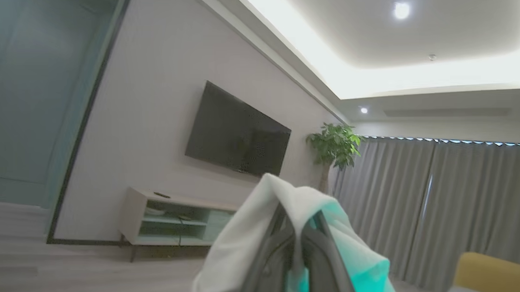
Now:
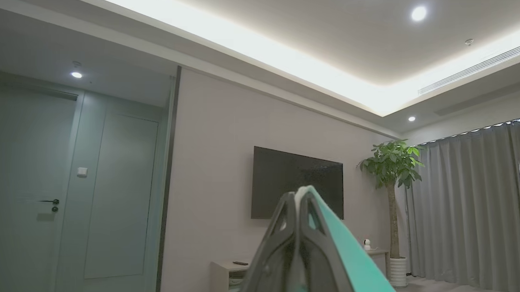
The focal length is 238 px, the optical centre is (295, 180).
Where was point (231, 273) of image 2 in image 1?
[149, 202]
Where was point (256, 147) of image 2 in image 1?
[208, 83]
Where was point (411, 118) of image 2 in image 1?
[363, 110]
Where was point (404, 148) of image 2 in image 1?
[349, 135]
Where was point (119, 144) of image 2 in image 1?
[43, 26]
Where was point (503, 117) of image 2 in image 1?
[434, 134]
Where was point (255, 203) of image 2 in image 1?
[193, 141]
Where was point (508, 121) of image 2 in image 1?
[436, 139]
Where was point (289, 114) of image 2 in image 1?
[253, 62]
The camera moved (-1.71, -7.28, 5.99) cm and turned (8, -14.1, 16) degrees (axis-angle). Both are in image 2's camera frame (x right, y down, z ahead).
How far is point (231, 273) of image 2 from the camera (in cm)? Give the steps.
Match in image 1: (149, 202)
Lens distortion: small
Corrected for the turn = (149, 202) rotated by (-8, 14.1, -16) degrees = (231, 261)
Disparity in y = 261 - 273 = -12 px
Pixels from centre = 261 - 180 = 81 px
Depth = (focal length * move down - pixels from centre * move ahead) / disparity = (238 * (-7.28) - 81 * 5.99) / (-12) = (-1732.64 - 485.19) / (-12) = -2217.83 / (-12) = 184.8 cm
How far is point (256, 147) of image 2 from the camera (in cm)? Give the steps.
Match in image 1: (208, 83)
Lens distortion: small
Corrected for the turn = (208, 83) rotated by (-8, 14.1, -16) degrees = (255, 141)
Disparity in y = 141 - 147 = -6 px, too small to triangulate
Estimated depth: about 239.6 cm
